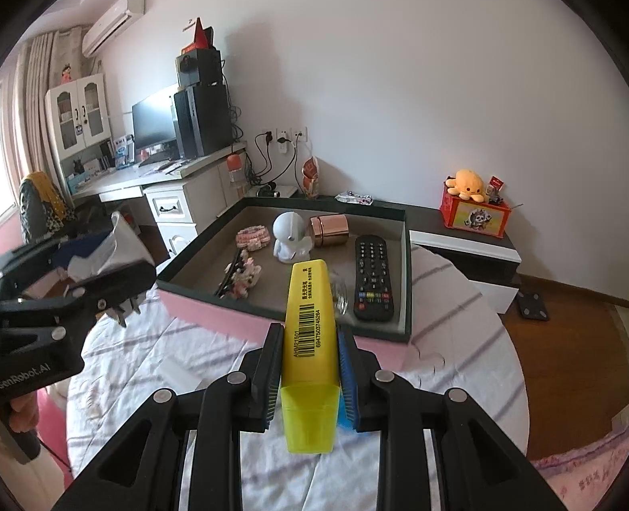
Question: what is distance of the surface at (178, 104) to the camera
Report lengths in millimeters.
Answer: 861

Question: Is the surface at (138, 137) nearer to the camera than the surface at (167, 163), or the other way round?
Answer: surface at (167, 163)

Question: How far apart are the surface at (138, 137) and the surface at (167, 163) in real space, point to point in millimeters?
Answer: 583

Question: I want to know how far the surface at (205, 333) is from the camera. Report lengths in millimeters.
Answer: 247

Question: how far is the surface at (291, 71) from the surface at (205, 333) in real life
Report lengths in millimeters.
Answer: 1238

Question: Guess how far the surface at (331, 87) is from the lens. Report lengths in millimeters.
Answer: 983

Question: Estimate the camera's range to the surface at (291, 71). Report lengths in millimeters.
Answer: 976

Question: Quick one: depth of the surface at (261, 384) in millimeters?
Answer: 71

